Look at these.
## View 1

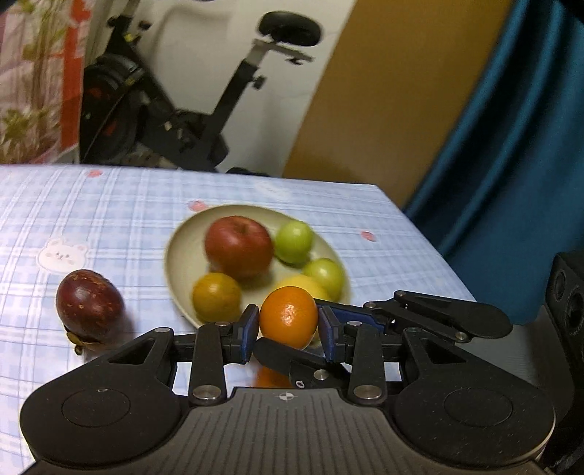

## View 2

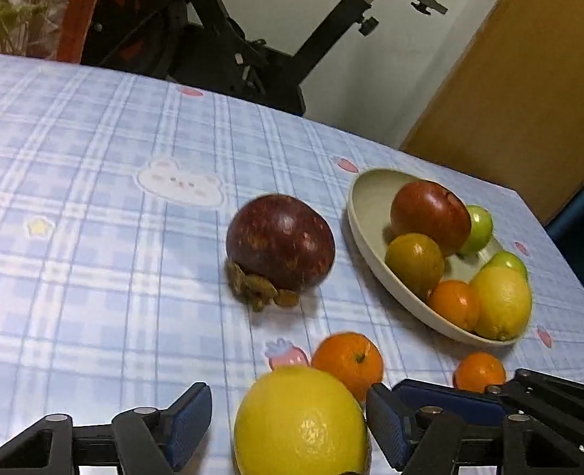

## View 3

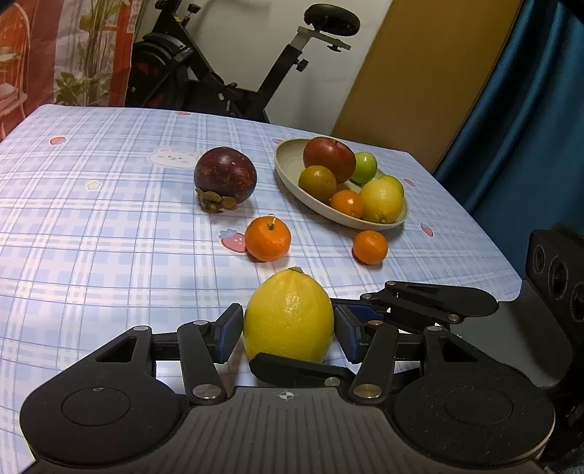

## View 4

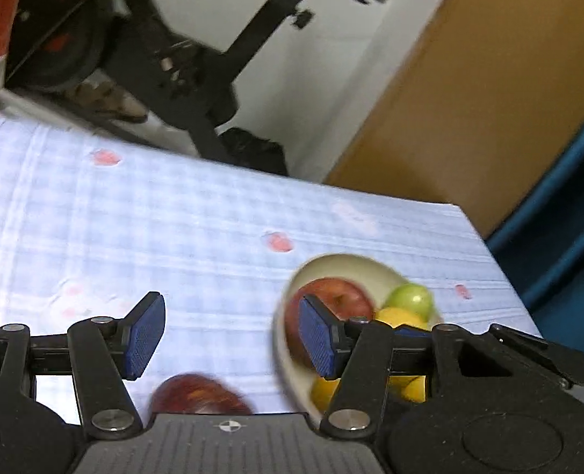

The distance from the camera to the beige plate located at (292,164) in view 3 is 36 cm.
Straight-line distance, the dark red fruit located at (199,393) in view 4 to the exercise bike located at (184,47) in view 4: 70 cm.
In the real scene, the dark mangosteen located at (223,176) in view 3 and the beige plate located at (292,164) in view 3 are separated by 15 cm, point to point.
